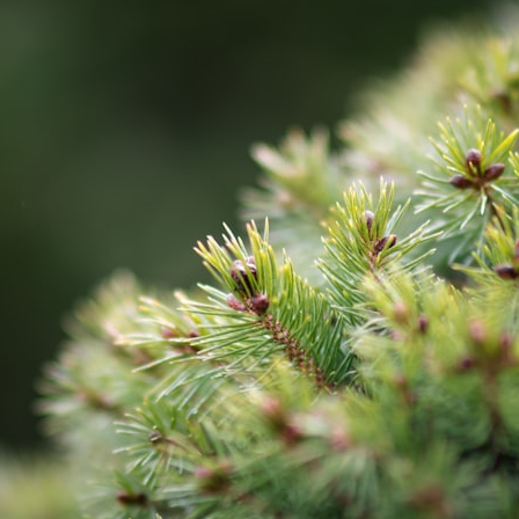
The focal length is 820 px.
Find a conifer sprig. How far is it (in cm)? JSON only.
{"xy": [269, 312], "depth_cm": 14.5}
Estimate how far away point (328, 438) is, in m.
0.123
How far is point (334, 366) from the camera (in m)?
0.147
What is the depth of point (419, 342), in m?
0.128
